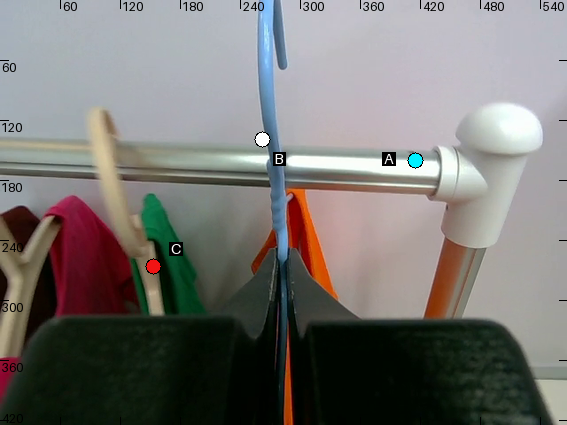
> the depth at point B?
Depth: 39.8 cm.
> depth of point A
That's 15.0 cm.
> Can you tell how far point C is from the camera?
Around 22.0 cm.
